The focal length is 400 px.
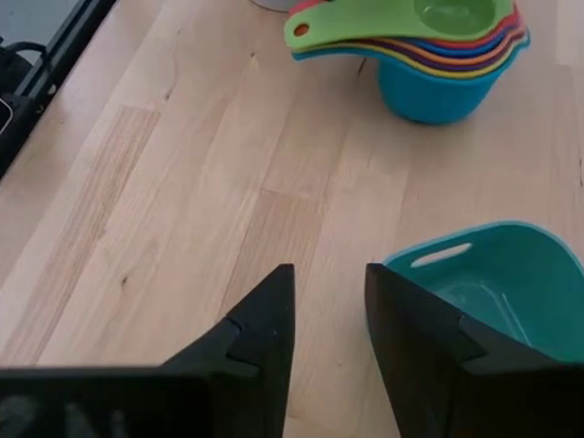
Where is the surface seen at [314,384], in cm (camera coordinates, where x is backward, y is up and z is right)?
(-21.5, -9.0, 1.2)

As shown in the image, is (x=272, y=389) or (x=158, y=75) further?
(x=158, y=75)

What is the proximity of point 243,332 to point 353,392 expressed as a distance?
0.169m

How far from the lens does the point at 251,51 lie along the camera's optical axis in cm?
31.9

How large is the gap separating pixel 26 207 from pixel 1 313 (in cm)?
7.0

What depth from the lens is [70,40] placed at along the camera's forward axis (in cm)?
32.7

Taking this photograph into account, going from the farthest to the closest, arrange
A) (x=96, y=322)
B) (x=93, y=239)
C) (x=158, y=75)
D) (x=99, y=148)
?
(x=158, y=75) → (x=99, y=148) → (x=93, y=239) → (x=96, y=322)

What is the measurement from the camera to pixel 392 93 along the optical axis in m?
0.266

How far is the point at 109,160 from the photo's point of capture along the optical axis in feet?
0.915

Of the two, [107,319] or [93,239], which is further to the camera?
[93,239]

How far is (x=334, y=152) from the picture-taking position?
0.277 m

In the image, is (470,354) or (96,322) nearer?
(470,354)

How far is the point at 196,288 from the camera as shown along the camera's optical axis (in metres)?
0.238

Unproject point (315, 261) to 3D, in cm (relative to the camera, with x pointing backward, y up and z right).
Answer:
(-24.5, -2.6, 1.4)

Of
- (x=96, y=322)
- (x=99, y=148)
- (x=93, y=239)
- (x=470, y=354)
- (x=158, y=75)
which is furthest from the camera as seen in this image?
(x=158, y=75)

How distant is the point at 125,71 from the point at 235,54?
3.49 inches

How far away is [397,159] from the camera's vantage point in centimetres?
27.2

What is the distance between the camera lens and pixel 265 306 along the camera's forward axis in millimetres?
77

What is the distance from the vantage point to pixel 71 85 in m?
0.312

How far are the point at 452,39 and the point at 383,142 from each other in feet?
0.258

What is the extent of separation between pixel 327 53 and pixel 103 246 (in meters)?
0.185

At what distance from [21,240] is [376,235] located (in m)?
0.226

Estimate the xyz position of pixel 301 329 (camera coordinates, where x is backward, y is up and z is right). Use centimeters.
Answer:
(-22.8, -6.4, 0.6)
